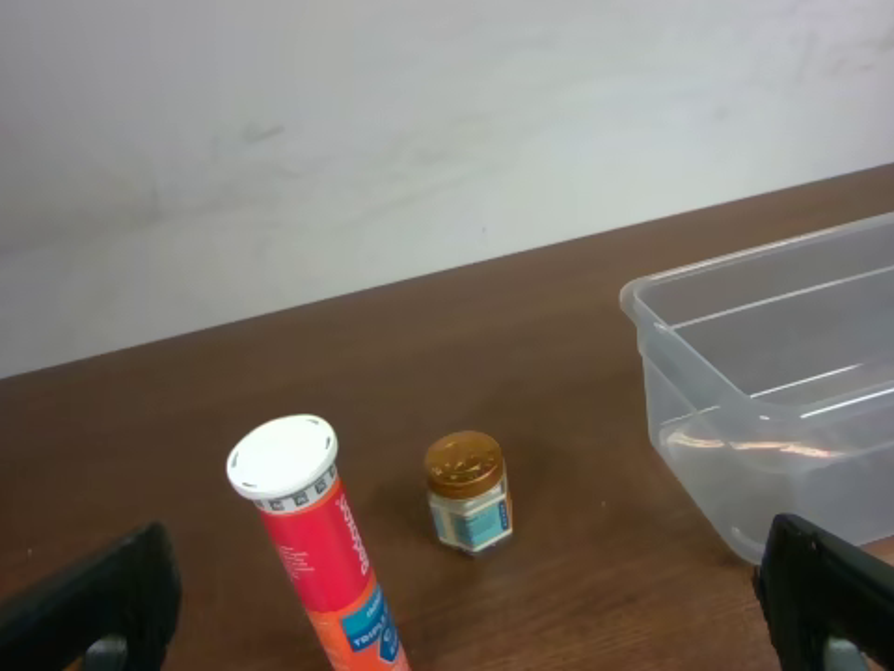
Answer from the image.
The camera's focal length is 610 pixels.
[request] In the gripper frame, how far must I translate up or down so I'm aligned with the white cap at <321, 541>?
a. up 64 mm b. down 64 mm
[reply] b. down 64 mm
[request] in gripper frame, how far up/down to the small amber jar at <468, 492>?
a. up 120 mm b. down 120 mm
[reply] b. down 120 mm
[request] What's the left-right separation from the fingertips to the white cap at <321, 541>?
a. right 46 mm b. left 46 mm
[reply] b. left 46 mm
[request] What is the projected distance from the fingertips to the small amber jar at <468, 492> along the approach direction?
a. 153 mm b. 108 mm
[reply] a. 153 mm
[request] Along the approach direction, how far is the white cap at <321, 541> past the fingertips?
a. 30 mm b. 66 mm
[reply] b. 66 mm
